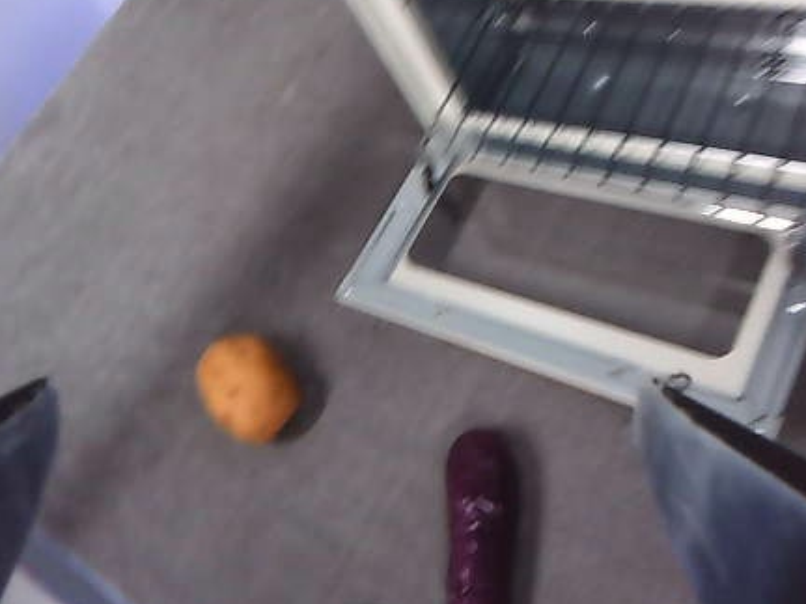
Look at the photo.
[request] In a selfie-style mirrored version of this photo, is the potato on the left side?
[A] yes
[B] no
[reply] B
[request] If the aim is to nudge the eggplant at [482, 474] so it ends up further from the potato, should the gripper contact the eggplant on its left or right side from the camera's perspective?
[A] left
[B] right
[reply] A
